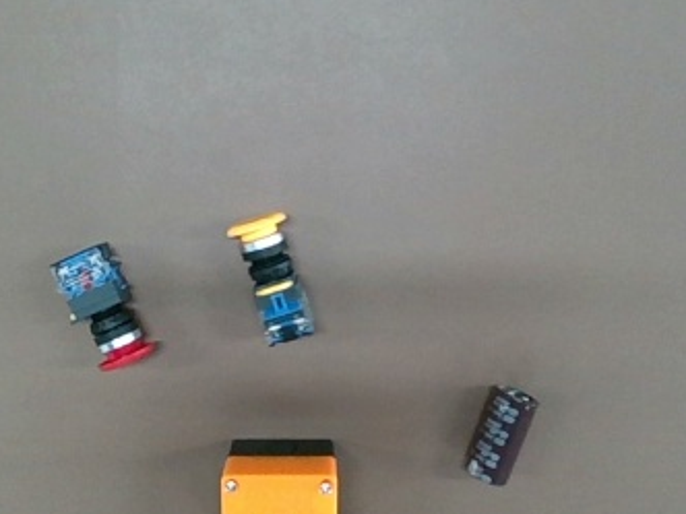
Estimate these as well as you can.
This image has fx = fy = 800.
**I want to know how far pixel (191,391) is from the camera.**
543 millimetres

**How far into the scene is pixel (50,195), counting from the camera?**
518 millimetres

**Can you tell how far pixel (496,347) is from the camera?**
548 millimetres

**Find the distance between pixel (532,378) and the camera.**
552 millimetres

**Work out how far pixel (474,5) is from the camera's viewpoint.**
513 millimetres

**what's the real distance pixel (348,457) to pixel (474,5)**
313 millimetres

